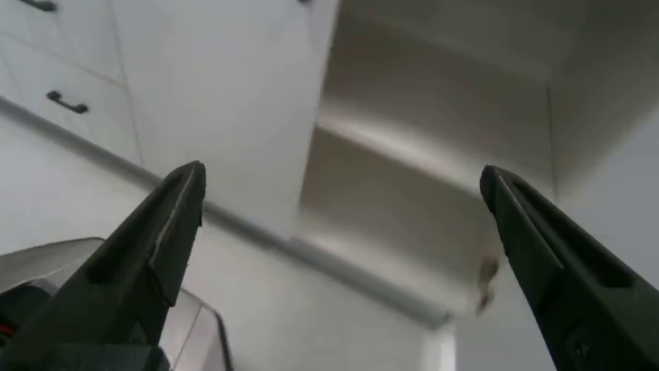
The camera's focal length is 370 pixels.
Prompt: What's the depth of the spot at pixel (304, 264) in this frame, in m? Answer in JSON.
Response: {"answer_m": 0.853}

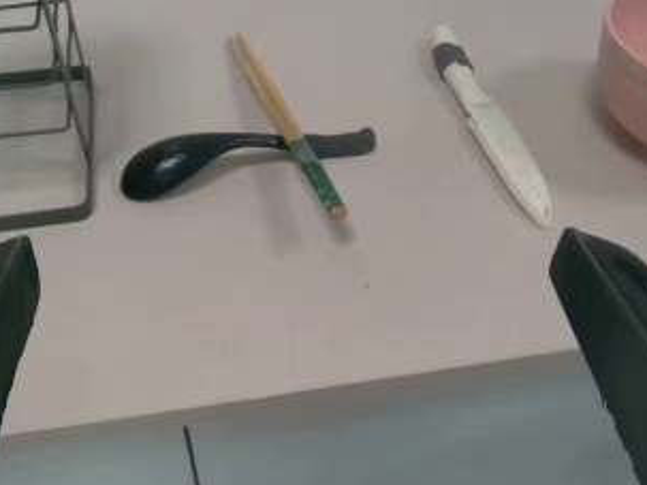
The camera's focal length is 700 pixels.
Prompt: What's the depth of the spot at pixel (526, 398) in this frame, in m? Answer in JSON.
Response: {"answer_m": 0.412}

